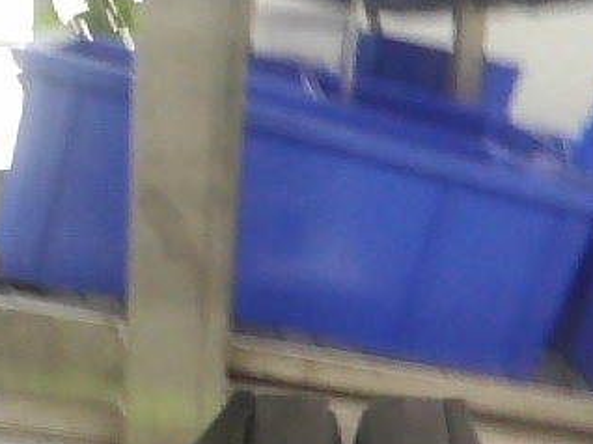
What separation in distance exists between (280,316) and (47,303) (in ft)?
0.58

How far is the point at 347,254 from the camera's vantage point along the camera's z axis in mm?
708

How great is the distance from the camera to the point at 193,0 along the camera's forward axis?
1.720 feet

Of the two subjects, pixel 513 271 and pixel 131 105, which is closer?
pixel 131 105

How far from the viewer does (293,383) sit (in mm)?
644

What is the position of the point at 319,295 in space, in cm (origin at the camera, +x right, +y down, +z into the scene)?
(1.8, 5.7, 71.3)

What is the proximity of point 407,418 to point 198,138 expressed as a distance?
0.43 m

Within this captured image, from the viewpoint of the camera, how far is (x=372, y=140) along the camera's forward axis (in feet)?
2.24

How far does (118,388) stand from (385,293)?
0.22m

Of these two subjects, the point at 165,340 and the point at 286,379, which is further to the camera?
the point at 286,379

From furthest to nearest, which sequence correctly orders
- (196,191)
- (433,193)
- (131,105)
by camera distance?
1. (433,193)
2. (131,105)
3. (196,191)

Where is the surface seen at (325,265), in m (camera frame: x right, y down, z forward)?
(0.022, 0.034, 0.708)

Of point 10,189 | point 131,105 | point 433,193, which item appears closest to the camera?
point 131,105

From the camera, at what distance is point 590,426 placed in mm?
673

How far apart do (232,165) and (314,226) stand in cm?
16.7

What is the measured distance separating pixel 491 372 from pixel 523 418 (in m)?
0.07

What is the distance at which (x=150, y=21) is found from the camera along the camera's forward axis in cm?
52.6

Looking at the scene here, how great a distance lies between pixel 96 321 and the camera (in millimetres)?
626

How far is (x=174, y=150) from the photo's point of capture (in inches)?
20.81

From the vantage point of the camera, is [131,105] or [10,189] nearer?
[131,105]

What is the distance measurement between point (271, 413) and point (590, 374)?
72.6cm

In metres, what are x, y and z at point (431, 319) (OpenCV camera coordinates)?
(0.108, 0.078, 0.727)

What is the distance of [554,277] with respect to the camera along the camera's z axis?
0.73m
